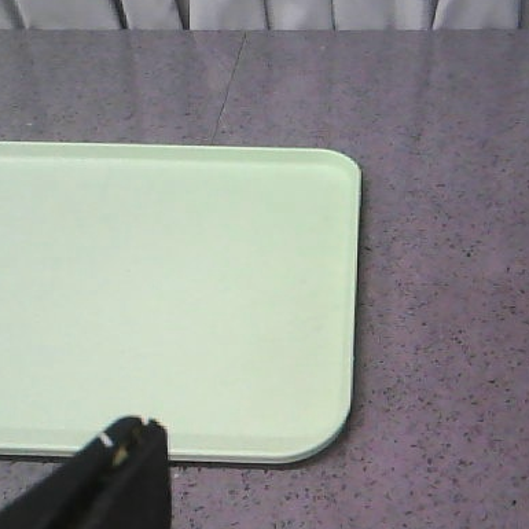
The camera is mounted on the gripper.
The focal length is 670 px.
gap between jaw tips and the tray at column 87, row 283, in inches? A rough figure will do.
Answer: approximately 13 in
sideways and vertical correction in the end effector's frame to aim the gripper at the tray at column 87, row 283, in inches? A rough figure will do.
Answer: 6 in to the left; 3 in down
